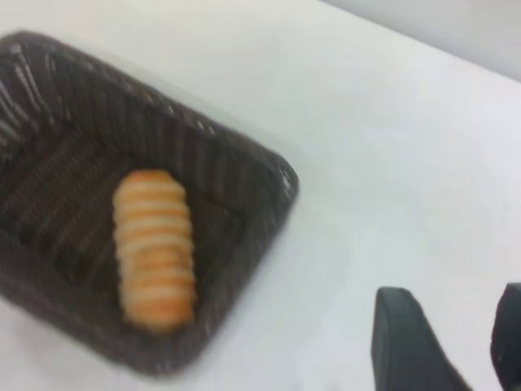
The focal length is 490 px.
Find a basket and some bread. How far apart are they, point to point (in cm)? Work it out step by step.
Basket: at (245, 171), depth ≈ 41.2 cm
Bread: at (153, 245), depth ≈ 39.5 cm
Difference across the image ≈ 9.4 cm
Depth difference = 41.2 − 39.5 = 1.7 cm
Total distance = √(difference across the image² + depth difference²) = √(9.4² + 1.7²) = 9.6 cm
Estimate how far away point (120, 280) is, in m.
0.397
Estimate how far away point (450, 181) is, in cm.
51.0
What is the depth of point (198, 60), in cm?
55.3
